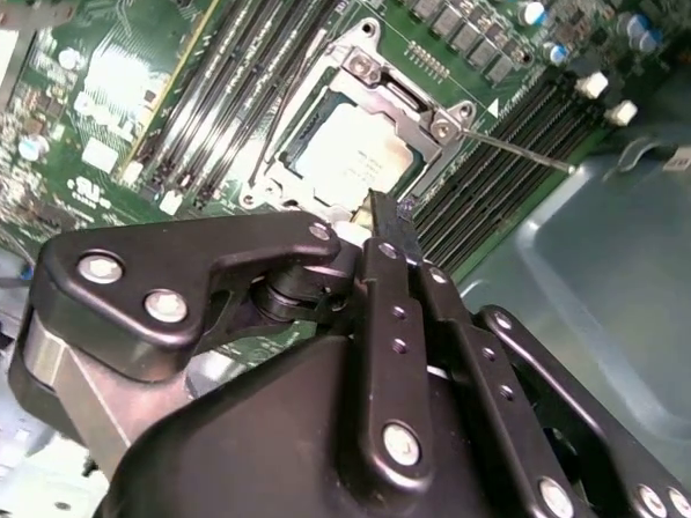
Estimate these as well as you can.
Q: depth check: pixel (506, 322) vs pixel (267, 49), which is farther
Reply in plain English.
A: Pixel (267, 49) is further away.
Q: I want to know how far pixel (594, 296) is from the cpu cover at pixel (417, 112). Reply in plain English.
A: It's about 10.6cm.
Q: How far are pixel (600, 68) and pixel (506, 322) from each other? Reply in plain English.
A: I'd say 14.4cm.
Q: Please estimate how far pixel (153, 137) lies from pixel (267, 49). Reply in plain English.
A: I get 6.0cm.
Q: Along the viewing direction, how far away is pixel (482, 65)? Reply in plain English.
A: Somewhere near 18.8cm.
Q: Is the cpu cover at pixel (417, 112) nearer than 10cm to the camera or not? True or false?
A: False
